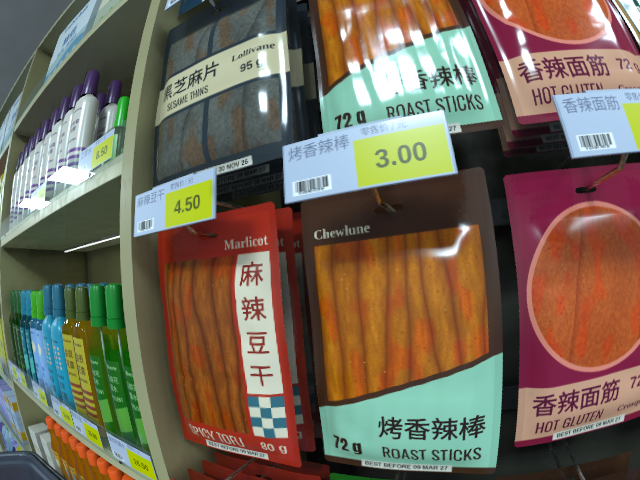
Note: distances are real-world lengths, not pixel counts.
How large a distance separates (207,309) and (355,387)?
14.8 cm

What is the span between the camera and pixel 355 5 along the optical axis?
0.27 meters

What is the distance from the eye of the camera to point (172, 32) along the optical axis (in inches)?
13.68

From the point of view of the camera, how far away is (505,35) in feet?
0.70

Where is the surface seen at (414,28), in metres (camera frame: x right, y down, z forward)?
(0.086, -0.193, 0.243)

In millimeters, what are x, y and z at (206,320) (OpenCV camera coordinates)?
(-105, 74, 280)

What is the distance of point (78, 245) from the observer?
0.75 metres

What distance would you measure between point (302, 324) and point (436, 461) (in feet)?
0.60

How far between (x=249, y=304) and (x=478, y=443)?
8.66 inches

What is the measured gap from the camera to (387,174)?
181 millimetres

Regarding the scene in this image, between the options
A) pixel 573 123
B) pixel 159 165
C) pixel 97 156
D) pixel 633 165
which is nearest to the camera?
pixel 573 123

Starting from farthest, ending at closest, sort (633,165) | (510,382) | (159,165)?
(510,382) → (159,165) → (633,165)

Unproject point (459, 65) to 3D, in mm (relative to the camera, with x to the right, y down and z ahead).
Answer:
(118, -148, 230)

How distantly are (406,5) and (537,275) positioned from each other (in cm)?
27.2

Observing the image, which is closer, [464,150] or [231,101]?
[231,101]

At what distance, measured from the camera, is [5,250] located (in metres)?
0.63

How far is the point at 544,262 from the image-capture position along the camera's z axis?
21.7 centimetres

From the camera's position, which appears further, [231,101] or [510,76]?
[231,101]

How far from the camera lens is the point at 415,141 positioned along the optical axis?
176 mm

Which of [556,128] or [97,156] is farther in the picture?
[97,156]

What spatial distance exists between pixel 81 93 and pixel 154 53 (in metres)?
0.27

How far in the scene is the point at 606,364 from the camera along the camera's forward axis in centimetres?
18.7

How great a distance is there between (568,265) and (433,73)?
0.19 meters
